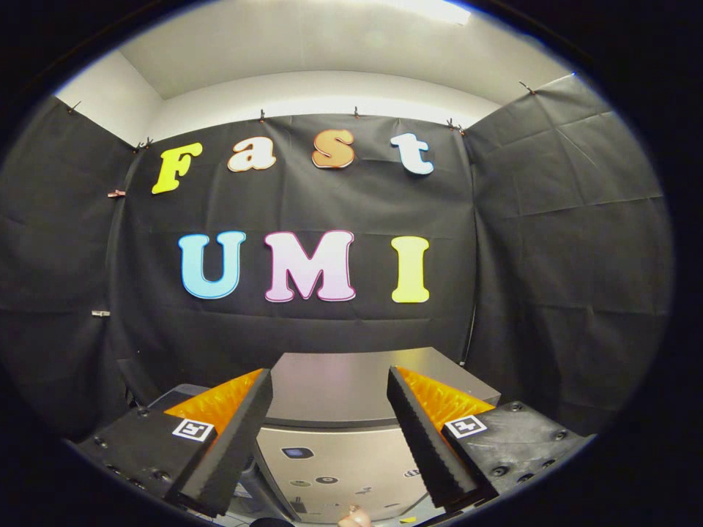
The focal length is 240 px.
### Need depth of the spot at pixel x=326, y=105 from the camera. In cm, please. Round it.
111

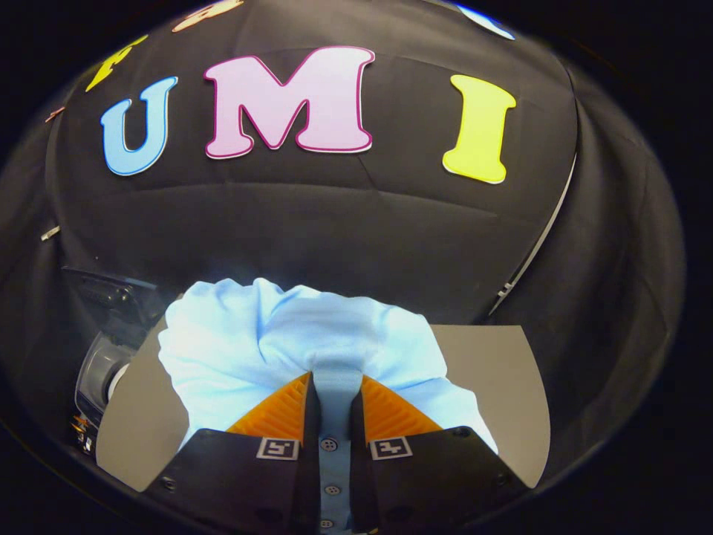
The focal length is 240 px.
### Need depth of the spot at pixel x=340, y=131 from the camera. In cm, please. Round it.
40

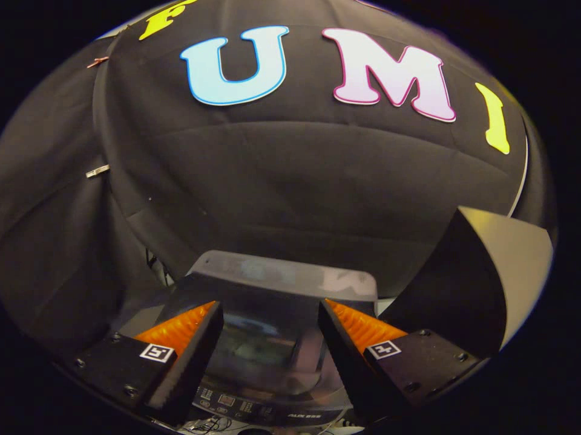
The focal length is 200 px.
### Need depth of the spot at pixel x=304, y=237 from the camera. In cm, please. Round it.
67

